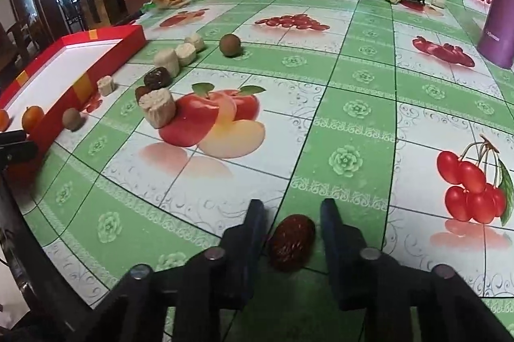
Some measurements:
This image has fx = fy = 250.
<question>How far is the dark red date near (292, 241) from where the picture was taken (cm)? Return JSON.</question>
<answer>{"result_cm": 11.0}</answer>
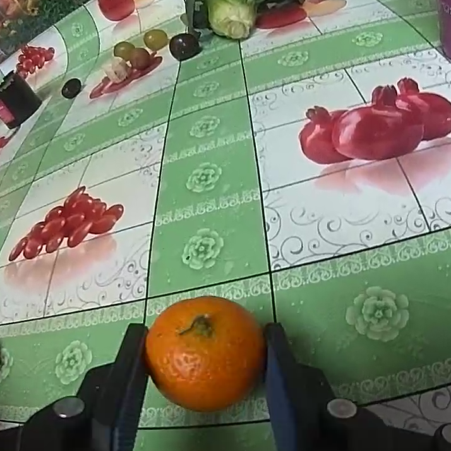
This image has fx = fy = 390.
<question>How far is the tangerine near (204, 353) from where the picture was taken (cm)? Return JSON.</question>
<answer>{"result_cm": 9.9}</answer>
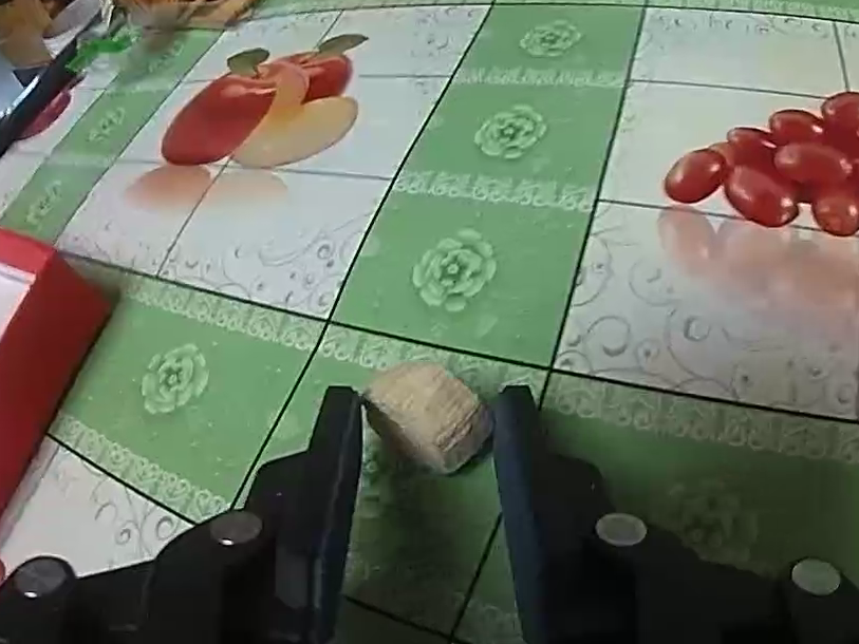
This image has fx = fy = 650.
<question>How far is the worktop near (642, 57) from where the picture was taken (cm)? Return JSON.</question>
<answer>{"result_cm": 18.9}</answer>
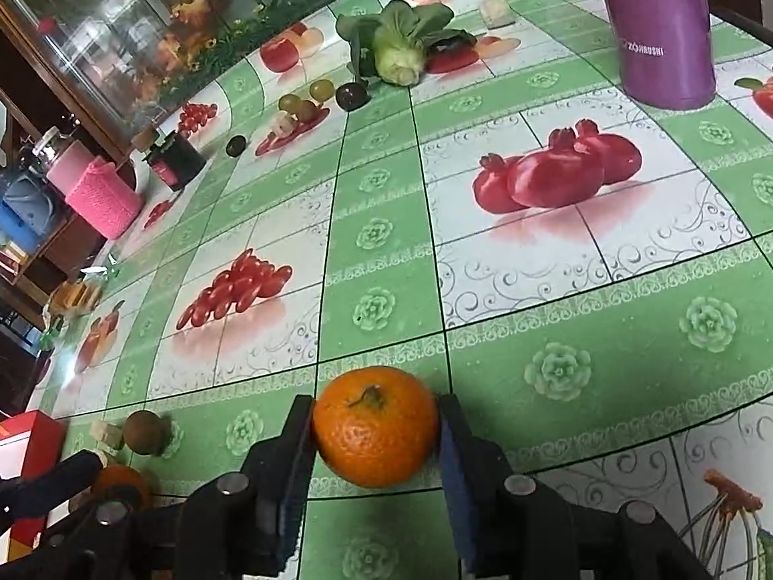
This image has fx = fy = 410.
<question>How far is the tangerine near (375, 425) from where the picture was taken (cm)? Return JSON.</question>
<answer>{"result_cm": 9.9}</answer>
